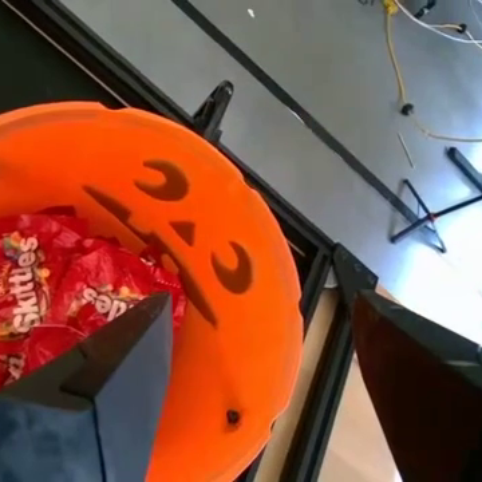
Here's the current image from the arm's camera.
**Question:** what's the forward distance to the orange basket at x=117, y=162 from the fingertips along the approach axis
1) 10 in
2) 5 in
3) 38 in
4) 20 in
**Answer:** 2

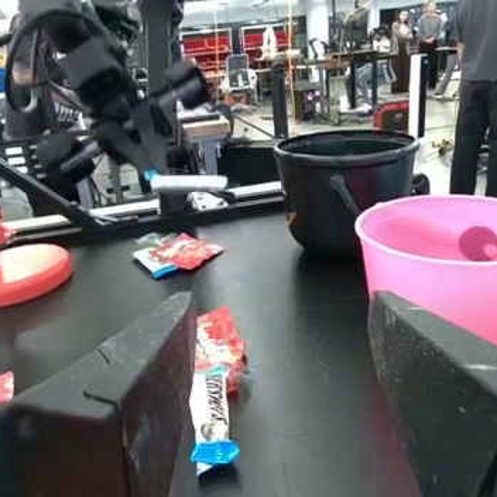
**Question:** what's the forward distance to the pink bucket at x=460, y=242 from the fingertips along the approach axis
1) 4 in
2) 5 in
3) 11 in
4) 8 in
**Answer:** 3

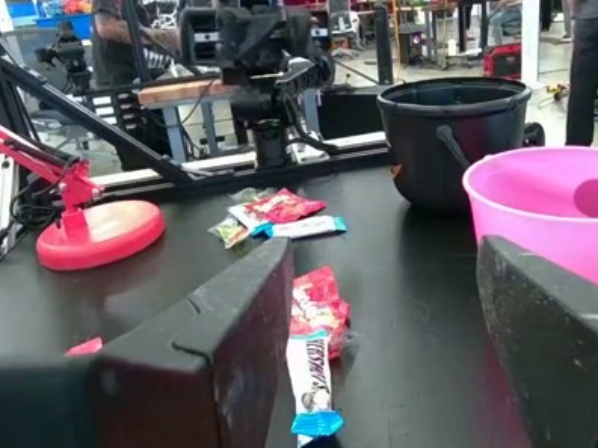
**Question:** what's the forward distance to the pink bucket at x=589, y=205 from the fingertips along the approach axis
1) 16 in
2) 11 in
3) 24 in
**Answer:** 2

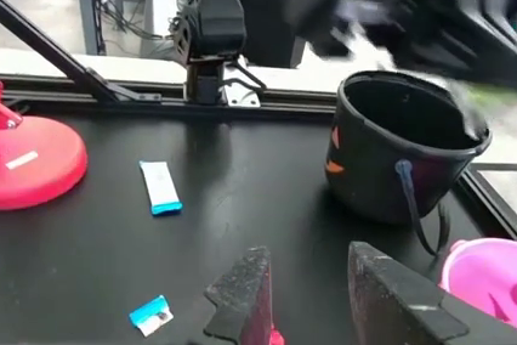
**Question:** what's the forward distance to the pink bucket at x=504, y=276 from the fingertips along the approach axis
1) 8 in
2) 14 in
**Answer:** 1

